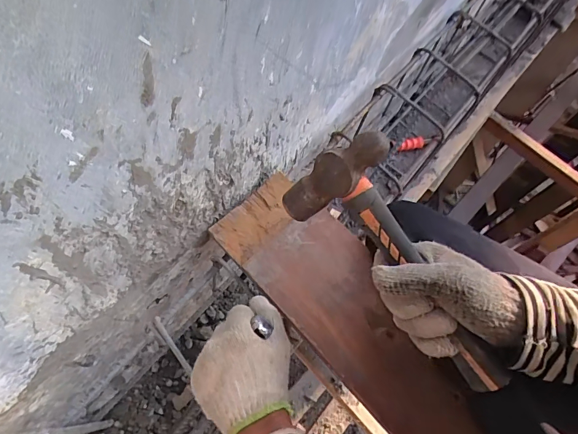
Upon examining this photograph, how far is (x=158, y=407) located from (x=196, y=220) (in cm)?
43.4

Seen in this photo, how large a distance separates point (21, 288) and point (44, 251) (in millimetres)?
40

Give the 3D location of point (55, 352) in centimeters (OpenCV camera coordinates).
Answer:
(-27.1, 15.7, 42.4)

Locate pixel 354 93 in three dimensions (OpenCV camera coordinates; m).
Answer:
(0.112, -0.217, 0.679)

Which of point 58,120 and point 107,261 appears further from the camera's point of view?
point 107,261

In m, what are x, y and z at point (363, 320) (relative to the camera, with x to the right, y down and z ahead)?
(0.090, 0.128, 0.478)

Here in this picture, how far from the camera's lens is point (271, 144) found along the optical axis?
1.785ft

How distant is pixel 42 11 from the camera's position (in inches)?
7.83

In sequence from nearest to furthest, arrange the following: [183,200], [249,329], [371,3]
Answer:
[249,329] → [183,200] → [371,3]

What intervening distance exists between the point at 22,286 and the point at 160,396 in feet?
1.636

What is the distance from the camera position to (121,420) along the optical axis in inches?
26.32

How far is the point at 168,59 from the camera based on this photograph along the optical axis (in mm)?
291

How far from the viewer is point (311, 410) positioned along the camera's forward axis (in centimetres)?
164.5

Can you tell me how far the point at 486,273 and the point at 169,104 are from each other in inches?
12.16

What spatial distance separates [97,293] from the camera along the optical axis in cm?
41.8

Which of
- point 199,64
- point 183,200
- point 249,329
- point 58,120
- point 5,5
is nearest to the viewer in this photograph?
point 5,5

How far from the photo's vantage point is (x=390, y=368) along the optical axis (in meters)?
0.463

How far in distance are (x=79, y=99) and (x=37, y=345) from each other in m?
0.284

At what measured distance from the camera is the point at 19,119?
22.2cm

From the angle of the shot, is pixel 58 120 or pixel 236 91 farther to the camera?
pixel 236 91

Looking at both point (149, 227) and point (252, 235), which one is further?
point (252, 235)

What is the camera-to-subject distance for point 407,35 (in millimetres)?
712

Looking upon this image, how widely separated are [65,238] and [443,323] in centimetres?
33.6
